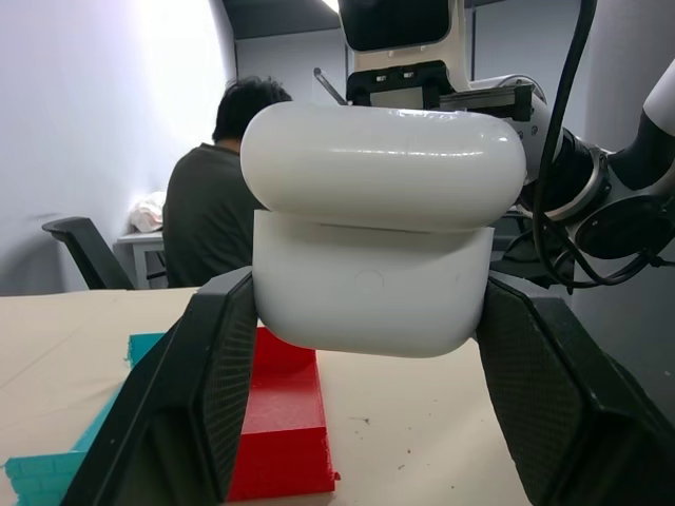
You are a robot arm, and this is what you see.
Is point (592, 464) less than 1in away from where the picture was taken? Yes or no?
no
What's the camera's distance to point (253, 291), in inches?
3.7
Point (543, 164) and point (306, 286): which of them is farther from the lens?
point (543, 164)
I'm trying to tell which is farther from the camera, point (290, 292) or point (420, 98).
point (420, 98)
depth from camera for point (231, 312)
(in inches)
3.1
